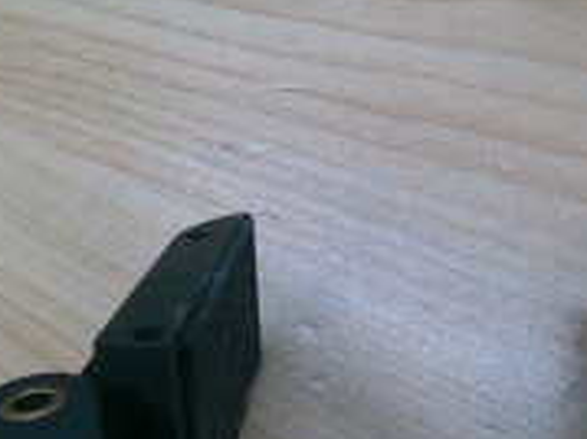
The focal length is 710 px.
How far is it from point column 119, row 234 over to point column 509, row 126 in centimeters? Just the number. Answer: 7.1
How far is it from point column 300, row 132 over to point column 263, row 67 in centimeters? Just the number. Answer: 1.8
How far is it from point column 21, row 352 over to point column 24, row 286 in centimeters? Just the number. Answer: 1.1
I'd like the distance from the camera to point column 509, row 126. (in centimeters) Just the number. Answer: 12.6
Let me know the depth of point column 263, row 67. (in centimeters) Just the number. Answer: 13.9
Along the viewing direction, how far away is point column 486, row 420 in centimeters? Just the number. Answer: 9.9
